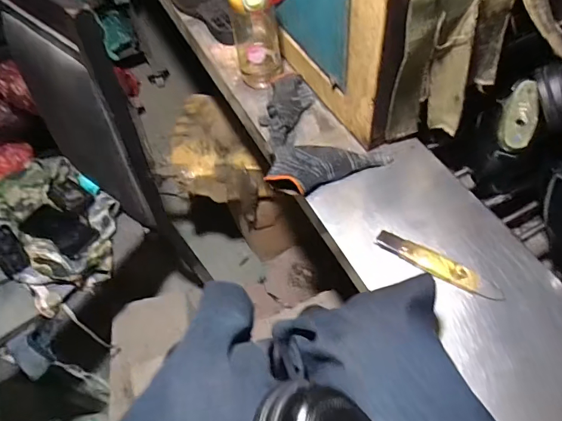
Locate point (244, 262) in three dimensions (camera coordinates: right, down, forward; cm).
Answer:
(-11.9, 17.0, 137.6)

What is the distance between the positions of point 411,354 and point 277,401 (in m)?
0.143

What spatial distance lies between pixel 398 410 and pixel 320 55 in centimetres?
51.5

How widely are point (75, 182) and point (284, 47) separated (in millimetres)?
574

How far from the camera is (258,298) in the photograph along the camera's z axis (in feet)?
4.120

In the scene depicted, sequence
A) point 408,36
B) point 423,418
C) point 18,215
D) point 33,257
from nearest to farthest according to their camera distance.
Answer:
point 423,418 → point 408,36 → point 33,257 → point 18,215

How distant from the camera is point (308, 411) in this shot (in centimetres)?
27.5

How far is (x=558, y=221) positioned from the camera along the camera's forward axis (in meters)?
0.563

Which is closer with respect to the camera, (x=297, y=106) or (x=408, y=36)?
(x=408, y=36)

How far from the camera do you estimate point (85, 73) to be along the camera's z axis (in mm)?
665

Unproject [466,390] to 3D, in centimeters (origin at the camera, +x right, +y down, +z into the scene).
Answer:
(17.1, 16.6, 38.6)

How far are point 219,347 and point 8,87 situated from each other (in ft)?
3.732

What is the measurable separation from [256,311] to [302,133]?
0.669 m

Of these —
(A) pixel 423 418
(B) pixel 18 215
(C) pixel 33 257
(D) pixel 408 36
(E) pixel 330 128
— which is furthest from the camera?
(B) pixel 18 215

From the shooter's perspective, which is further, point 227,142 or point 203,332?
point 227,142

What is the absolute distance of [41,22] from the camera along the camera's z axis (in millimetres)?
693

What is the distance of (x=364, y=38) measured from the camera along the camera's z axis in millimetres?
512

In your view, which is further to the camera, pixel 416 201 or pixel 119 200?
pixel 119 200

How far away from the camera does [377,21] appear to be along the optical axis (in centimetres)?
47.2

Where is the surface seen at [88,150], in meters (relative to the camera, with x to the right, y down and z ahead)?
(-0.407, -0.127, 0.885)

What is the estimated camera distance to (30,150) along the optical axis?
141.5 cm

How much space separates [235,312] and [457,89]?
0.418m

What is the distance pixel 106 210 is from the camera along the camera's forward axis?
0.908m
